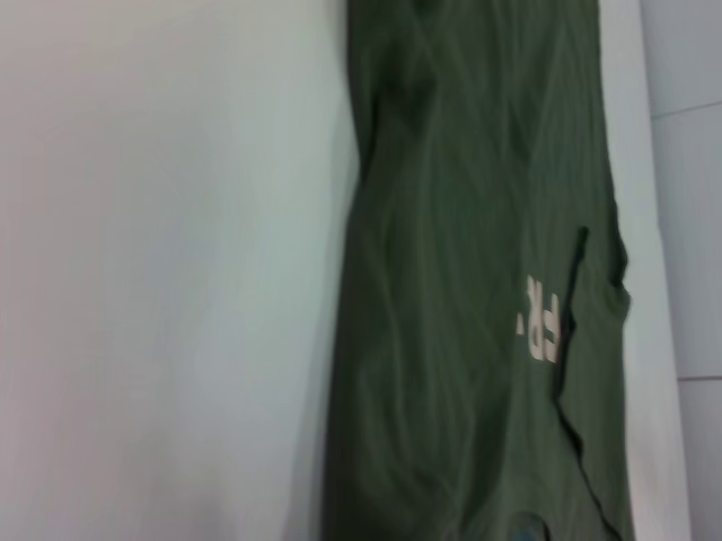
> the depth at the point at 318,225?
22.9 cm
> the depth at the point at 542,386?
40.3 cm
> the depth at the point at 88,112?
15.6 cm
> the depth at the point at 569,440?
43.5 cm
